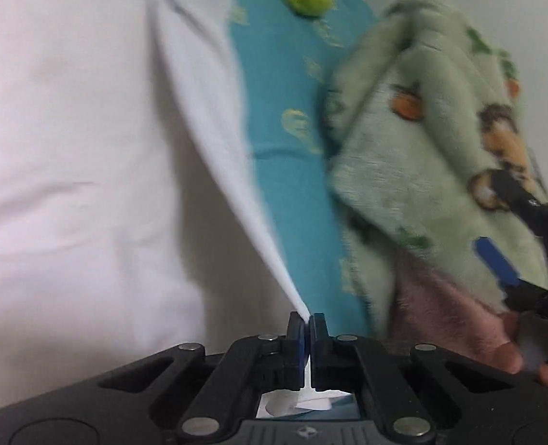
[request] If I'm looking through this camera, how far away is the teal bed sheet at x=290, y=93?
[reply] 47.0 cm
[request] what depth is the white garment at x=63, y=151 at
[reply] 21.4 cm
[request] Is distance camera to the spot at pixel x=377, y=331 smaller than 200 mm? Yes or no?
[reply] no
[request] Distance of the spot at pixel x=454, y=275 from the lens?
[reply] 38.1 cm
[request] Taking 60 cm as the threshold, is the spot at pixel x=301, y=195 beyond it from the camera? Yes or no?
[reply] no
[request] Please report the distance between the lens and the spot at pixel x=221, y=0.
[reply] 39.1 cm
